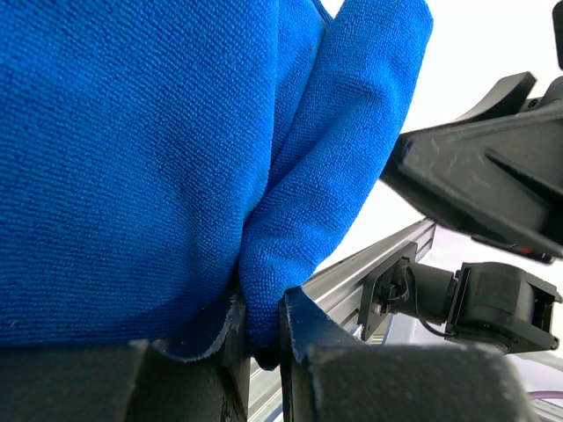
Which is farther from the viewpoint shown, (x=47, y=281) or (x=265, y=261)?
(x=265, y=261)

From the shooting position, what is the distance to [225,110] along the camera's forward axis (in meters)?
0.09

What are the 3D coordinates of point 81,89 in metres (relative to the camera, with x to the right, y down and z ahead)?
(-0.043, -0.026, 0.071)

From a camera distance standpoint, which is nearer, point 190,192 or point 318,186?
point 190,192

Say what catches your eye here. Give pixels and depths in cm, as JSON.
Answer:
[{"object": "cloth", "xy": [176, 149], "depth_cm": 9.1}]

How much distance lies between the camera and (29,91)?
0.07 meters

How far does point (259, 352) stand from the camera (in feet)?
0.38

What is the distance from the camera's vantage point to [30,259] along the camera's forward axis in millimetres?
74

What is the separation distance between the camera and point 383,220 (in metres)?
0.35

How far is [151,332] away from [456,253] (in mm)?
651

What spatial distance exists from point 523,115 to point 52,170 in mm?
167

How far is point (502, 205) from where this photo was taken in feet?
0.47

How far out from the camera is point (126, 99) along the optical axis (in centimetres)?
7.8

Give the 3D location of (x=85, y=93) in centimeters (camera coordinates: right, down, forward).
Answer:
(-4.3, -2.5, 7.2)

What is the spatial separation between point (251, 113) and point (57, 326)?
0.245 ft

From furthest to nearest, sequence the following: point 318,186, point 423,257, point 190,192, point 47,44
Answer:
1. point 423,257
2. point 318,186
3. point 190,192
4. point 47,44

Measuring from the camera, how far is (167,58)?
0.08m
